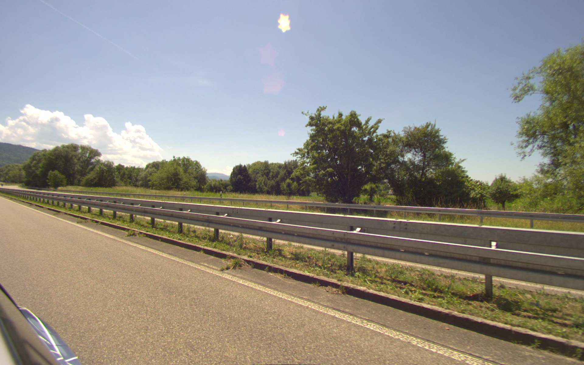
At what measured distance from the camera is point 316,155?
90.1 ft

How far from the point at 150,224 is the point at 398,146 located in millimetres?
17167

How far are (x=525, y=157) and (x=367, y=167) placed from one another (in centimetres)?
987

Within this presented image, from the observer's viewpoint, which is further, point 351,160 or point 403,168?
point 351,160

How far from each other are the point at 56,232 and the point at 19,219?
6554mm

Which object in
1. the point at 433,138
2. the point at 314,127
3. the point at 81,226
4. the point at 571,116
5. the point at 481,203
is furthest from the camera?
the point at 314,127

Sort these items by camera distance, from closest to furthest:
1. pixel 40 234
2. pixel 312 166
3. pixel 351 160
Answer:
pixel 40 234
pixel 351 160
pixel 312 166

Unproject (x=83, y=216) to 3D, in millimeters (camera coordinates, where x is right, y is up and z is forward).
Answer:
(-9011, -1507, 13399)

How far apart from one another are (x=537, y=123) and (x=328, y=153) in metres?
13.6

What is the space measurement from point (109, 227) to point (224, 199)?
68.3ft

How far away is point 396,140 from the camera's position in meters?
22.5

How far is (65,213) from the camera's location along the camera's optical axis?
15663 millimetres

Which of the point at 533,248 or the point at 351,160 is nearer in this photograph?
the point at 533,248

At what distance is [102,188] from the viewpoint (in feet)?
226

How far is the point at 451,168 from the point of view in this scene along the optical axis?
2265 centimetres

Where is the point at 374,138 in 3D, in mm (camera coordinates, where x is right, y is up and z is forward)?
(6712, 3231, 23413)

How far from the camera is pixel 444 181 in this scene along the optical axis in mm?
22991

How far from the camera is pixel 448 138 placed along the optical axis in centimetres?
2034

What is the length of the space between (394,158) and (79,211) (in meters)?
19.9

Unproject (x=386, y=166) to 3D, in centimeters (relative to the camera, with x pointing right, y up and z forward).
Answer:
(721, 105, 2210)

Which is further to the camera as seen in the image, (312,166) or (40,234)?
(312,166)

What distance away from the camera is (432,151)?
2018 centimetres

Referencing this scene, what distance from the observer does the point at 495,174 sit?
3570cm
